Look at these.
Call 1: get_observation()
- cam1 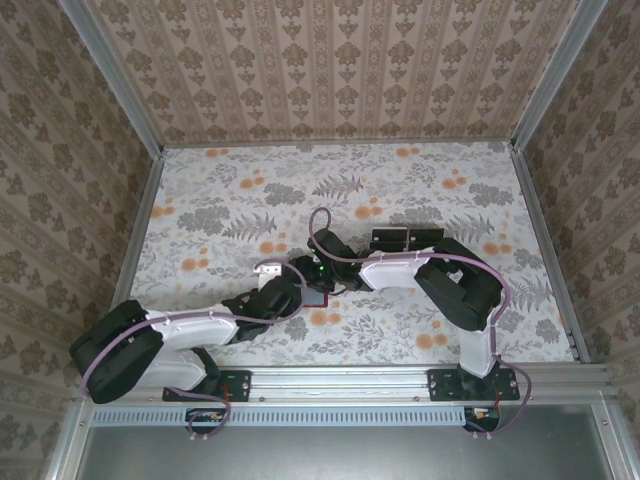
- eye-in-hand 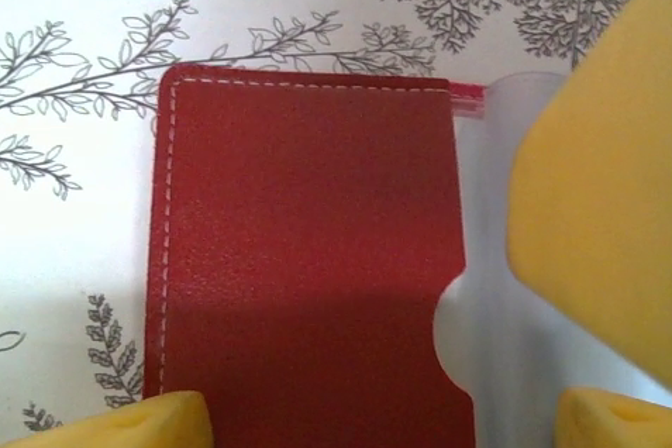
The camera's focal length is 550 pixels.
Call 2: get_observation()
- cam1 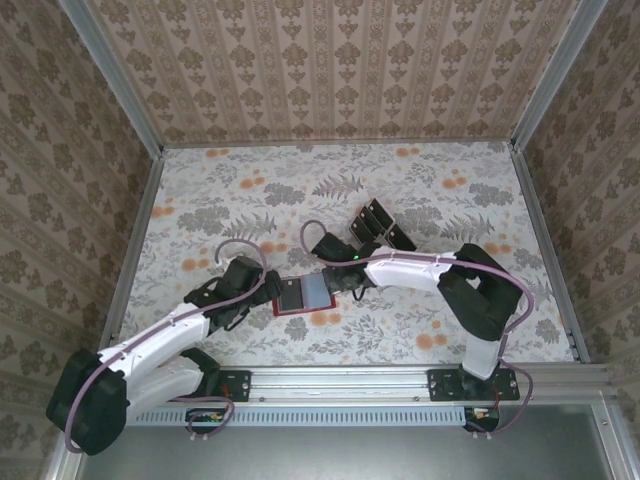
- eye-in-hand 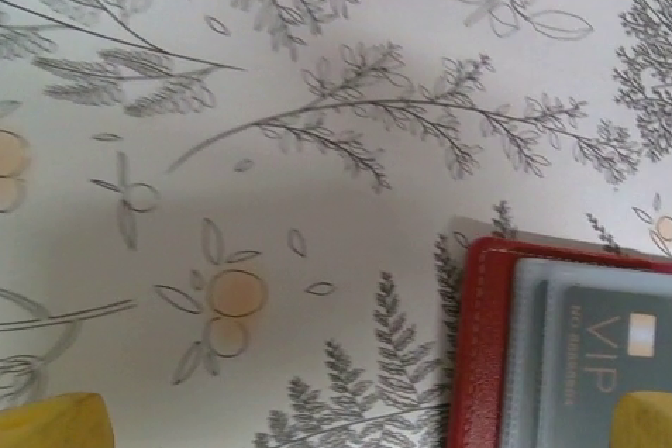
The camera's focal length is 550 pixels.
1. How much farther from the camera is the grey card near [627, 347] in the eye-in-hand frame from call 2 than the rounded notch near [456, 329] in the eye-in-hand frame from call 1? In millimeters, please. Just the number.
39
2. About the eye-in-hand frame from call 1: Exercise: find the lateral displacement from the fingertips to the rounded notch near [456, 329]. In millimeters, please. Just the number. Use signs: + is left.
-14
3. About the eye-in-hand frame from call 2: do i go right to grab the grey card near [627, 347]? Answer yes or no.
Yes.
